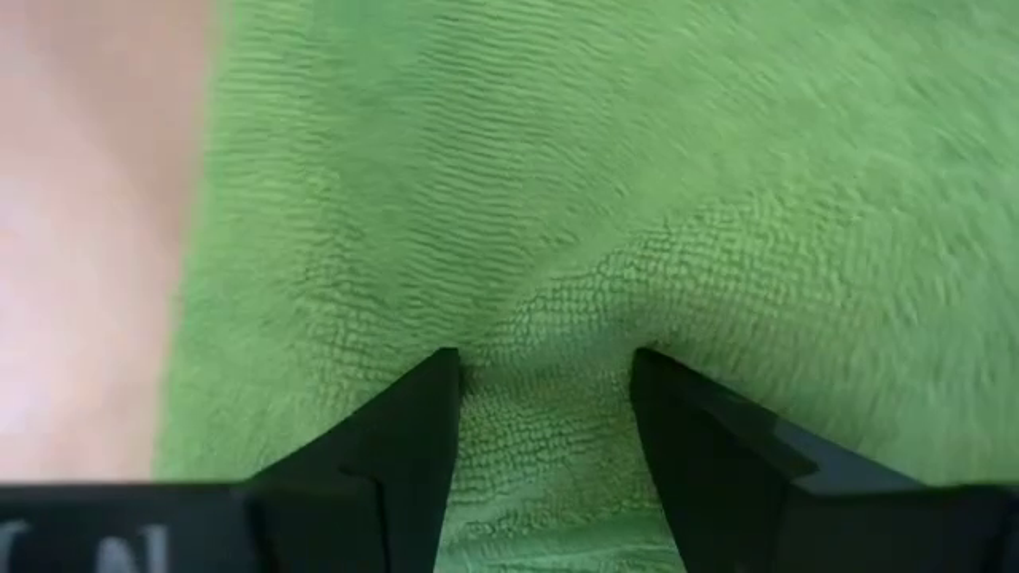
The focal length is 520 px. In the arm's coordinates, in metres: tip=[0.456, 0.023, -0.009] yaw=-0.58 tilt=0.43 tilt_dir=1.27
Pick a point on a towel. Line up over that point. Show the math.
Towel: at (548, 374)
Going straight down, the gripper lands at: (558, 373)
Gap right in the picture: about -0.002 m
Gap up in the picture: about 0.000 m
Picture right, in the arm's axes = (cos(yaw), sin(yaw)) = (cos(-0.58), sin(-0.58)) = (0.836, -0.548)
Picture up, in the arm's axes = (-sin(yaw), cos(yaw)) = (0.548, 0.836)
Move = gap right * picture right + gap up * picture up = -0.002 * (0.836, -0.548) + 0.000 * (0.548, 0.836) = (-0.002, 0.001) m
Goal = tip + move = (0.456, 0.023) + (-0.002, 0.001) = (0.454, 0.024) m
Distance to move = sqrt((-0.002)^2 + 0.001^2) = 0.002 m
Lined up to begin with (within 0.02 m)? 0.002 < 0.02, so yes
